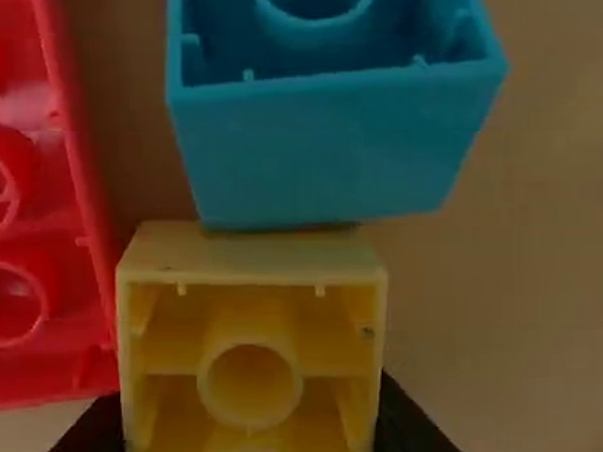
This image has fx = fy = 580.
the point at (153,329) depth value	0.075 m
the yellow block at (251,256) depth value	0.076 m
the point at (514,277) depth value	0.099 m
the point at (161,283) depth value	0.075 m
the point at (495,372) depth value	0.104 m
